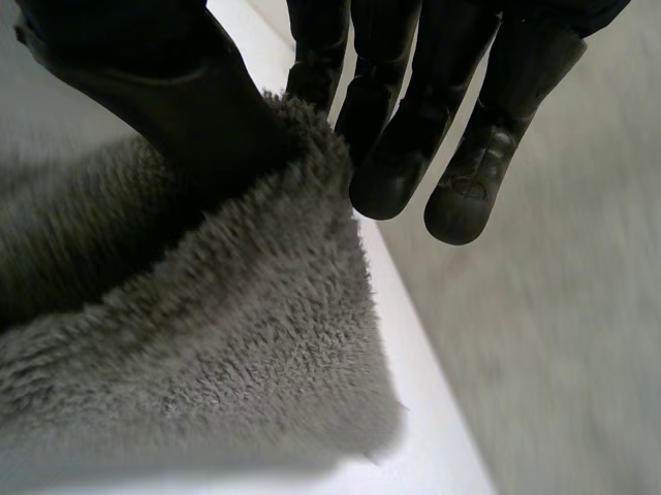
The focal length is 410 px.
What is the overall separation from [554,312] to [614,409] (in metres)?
0.14

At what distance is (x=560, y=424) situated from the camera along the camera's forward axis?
0.56m

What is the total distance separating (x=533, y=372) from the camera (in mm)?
584

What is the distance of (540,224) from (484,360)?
0.739 feet

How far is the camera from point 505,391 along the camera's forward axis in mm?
596

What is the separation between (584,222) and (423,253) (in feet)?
0.79

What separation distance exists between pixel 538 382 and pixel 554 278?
15.1cm

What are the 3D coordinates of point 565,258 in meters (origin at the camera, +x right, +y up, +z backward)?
(0.351, -0.021, -0.594)

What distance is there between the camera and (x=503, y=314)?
2.031 feet

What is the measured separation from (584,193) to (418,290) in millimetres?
288

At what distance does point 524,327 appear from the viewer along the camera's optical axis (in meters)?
0.60

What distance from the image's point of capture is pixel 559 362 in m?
0.57

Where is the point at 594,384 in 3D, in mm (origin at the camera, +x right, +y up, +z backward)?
(362, -190, -546)

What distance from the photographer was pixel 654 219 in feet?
1.81

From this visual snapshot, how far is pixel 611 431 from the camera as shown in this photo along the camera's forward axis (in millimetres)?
526

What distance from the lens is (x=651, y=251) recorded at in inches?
21.46

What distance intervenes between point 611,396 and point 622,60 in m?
0.49

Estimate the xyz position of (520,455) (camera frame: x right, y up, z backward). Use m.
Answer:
(0.273, -0.299, -0.570)
